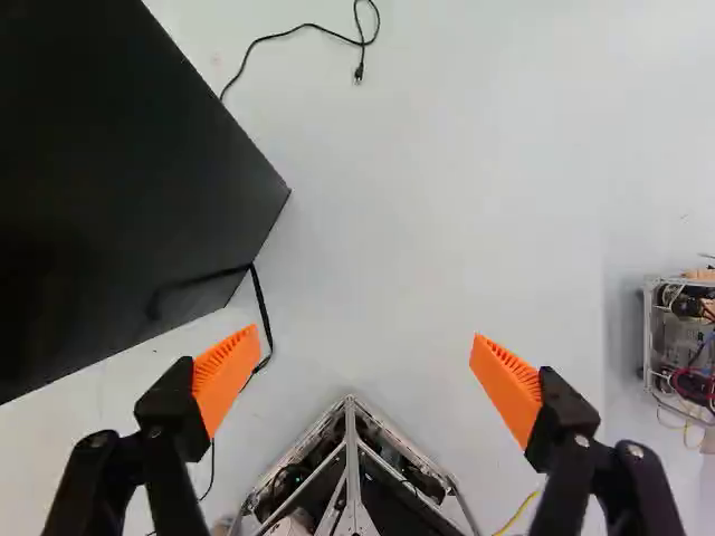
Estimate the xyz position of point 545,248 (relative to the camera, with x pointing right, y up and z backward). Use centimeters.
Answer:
(69.6, 11.8, -103.6)

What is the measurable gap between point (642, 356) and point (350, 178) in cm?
140.4

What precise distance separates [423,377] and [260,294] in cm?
67.8

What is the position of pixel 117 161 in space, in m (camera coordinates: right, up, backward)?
(-0.271, 0.128, -0.287)

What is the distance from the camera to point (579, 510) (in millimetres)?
79

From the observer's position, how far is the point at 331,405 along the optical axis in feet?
3.23

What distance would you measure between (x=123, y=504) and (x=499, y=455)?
1.31 metres

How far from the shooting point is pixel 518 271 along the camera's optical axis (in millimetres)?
1032

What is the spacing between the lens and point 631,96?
102.2 cm

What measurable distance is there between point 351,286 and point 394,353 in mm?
301

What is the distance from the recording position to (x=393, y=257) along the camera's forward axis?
0.98 meters

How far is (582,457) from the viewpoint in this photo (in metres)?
0.10

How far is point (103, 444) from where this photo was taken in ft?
0.32

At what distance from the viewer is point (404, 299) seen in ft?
3.27

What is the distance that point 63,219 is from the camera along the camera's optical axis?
264 mm

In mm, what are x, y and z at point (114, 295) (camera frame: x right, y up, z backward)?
(-367, -24, -386)

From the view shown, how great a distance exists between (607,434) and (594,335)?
0.45 m

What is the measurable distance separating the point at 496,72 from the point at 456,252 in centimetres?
67.8
